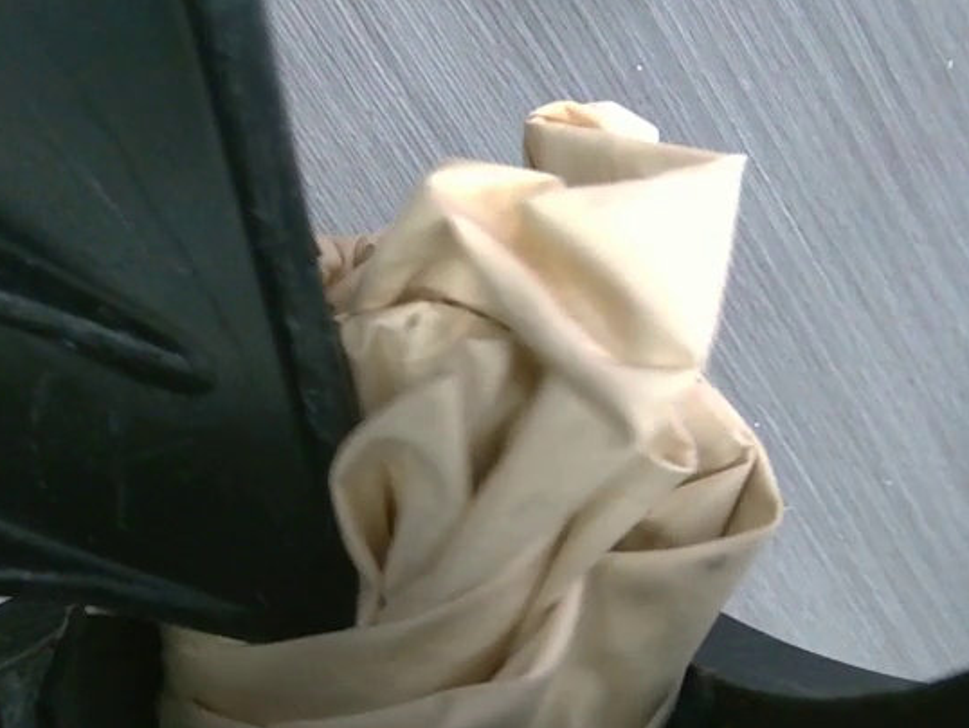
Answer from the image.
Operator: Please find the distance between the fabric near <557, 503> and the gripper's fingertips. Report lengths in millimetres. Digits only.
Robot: 83
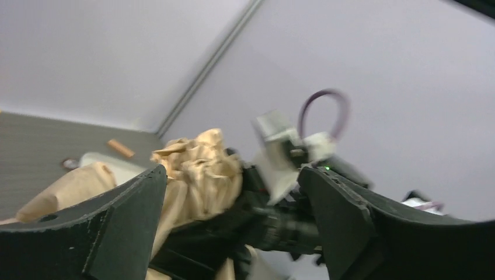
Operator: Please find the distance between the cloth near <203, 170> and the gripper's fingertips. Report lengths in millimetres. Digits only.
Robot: 52
